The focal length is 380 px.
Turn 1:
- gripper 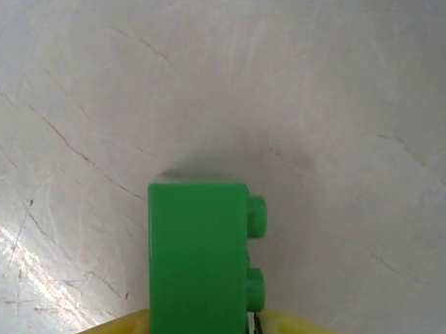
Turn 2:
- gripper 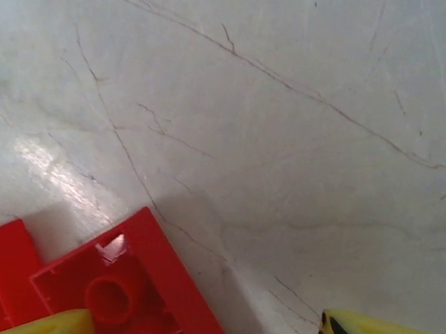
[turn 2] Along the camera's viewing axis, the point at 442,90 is 9.8 centimeters out.
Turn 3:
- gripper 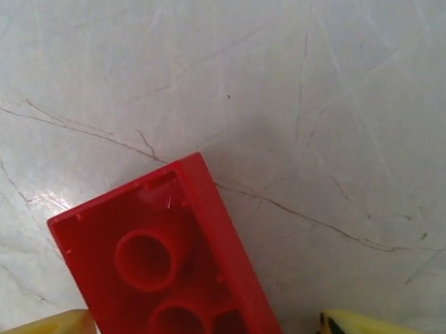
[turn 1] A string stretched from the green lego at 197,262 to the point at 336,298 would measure 5.4 centimeters.
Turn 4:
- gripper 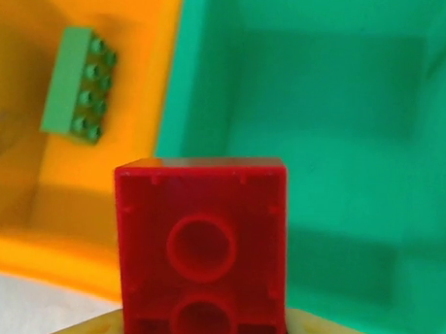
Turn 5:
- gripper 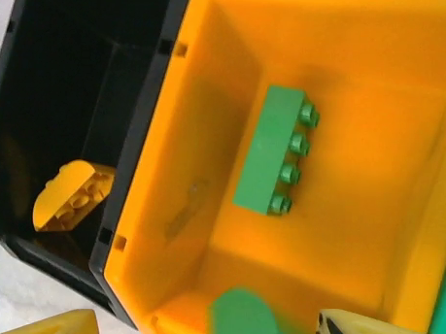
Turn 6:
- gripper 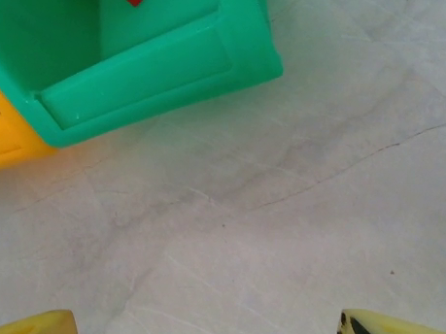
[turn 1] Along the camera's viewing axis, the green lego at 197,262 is 7.2 centimeters out.
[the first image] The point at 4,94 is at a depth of 10.1 centimeters.
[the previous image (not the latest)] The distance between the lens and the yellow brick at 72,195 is 24.1 centimeters.
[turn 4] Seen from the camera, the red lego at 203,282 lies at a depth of 6.7 centimeters.
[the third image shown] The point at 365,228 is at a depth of 8.9 centimeters.
